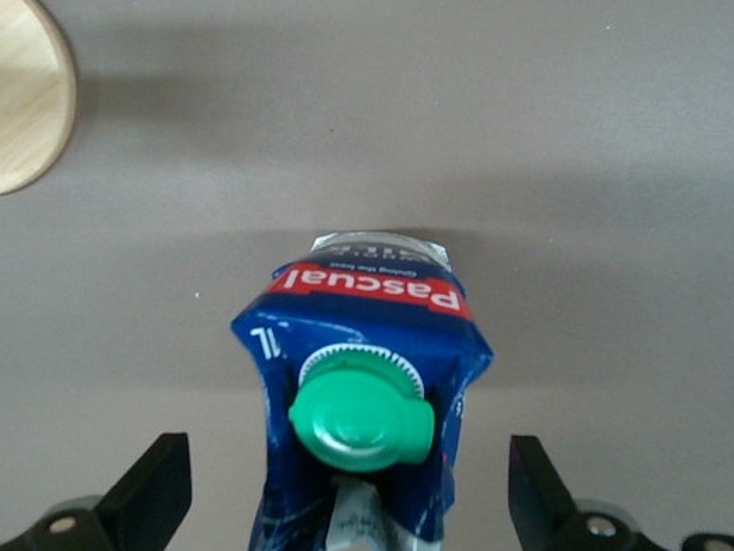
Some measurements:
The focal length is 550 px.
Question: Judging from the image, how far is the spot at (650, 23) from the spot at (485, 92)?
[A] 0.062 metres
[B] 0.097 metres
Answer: [B]

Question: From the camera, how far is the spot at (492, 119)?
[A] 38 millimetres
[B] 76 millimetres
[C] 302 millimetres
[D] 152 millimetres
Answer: [C]

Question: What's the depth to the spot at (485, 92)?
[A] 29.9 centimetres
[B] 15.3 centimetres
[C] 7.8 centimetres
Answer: [A]

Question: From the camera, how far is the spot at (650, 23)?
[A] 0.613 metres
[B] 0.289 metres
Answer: [B]

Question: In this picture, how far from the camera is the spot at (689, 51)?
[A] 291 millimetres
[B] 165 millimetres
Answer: [A]

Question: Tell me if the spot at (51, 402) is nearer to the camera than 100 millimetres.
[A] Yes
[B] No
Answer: [B]

